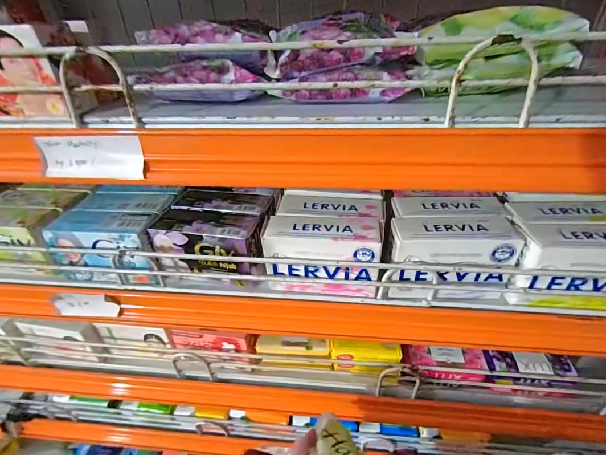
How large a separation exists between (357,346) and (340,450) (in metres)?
0.106

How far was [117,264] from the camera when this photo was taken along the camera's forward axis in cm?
28.9

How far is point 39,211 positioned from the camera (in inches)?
12.26

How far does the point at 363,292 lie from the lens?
277 mm

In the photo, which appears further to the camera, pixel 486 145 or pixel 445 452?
pixel 445 452

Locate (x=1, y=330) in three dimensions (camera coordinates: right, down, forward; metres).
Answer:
(-0.365, 0.125, 0.390)

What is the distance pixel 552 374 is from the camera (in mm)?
328

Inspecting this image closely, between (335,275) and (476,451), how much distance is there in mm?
365

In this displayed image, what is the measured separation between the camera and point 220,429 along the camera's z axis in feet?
1.501

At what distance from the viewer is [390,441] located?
1.421ft

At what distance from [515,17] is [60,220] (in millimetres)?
388

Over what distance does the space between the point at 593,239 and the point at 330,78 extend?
0.227 meters

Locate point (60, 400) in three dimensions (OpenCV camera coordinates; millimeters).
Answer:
(-358, 254, 474)

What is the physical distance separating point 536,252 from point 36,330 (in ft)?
1.719

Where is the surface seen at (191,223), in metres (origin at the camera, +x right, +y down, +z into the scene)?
(-0.098, -0.004, 0.283)

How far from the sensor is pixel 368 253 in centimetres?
25.1

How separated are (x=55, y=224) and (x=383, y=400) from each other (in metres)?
0.388

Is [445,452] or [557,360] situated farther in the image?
[445,452]

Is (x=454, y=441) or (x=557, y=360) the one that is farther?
(x=454, y=441)

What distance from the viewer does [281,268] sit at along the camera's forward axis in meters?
0.275

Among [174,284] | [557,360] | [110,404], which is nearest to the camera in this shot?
[174,284]

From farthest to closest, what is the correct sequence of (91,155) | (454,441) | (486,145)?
(454,441) → (91,155) → (486,145)

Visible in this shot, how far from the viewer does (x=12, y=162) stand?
24.6 cm
